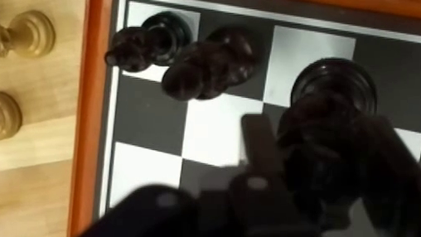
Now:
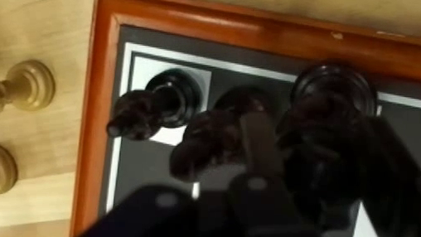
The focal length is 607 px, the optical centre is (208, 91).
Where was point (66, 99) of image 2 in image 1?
[66, 47]
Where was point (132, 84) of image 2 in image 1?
[127, 26]
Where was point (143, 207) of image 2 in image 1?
on the gripper
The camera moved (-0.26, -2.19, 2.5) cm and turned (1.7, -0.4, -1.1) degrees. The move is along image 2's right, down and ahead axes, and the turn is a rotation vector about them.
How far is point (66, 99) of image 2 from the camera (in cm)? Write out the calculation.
Same point in image 1: (66, 47)
Lens distortion: small
Without the rotation = (66, 47) rotated by (-1.7, 0.4, 1.1) degrees = (71, 62)
Disparity in y = 62 - 99 = -37 px
Pixels from centre = 62 - 91 = -29 px
Depth = (focal length × move down - pixels from centre × move ahead) / disparity = (607 × (-2.19) - (-29) × 2.5) / (-37) = (-1329.33 - (-72.5)) / (-37) = -1256.83 / (-37) = 34.0 cm
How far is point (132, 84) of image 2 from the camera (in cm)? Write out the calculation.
Same point in image 1: (127, 26)
Lens distortion: small
Without the rotation = (127, 26) rotated by (-1.7, 0.4, 1.1) degrees = (133, 43)
Disparity in y = 43 - 84 = -41 px
Pixels from centre = 43 - 91 = -48 px
Depth = (focal length × move down - pixels from centre × move ahead) / disparity = (607 × (-2.19) - (-48) × 2.5) / (-41) = (-1329.33 - (-120)) / (-41) = -1209.33 / (-41) = 29.5 cm
